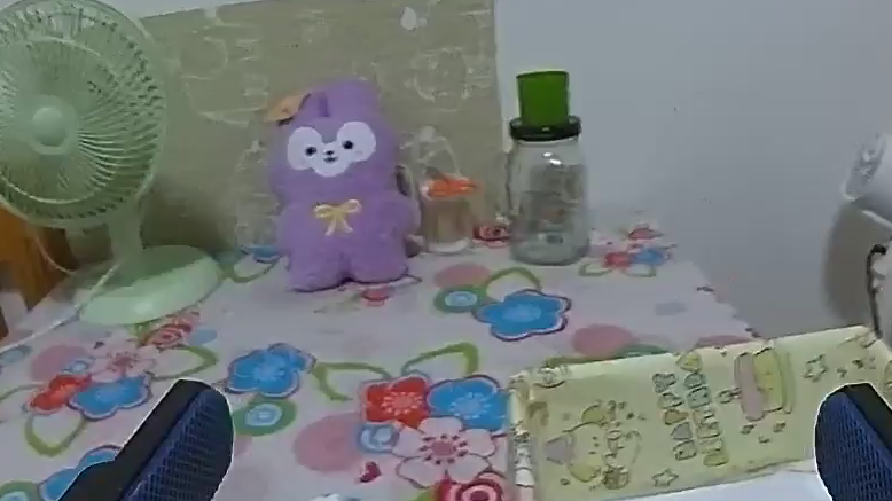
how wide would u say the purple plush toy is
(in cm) 12.7
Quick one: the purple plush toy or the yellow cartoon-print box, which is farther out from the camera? purple plush toy
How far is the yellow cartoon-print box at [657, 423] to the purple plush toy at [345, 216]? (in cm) 41.7
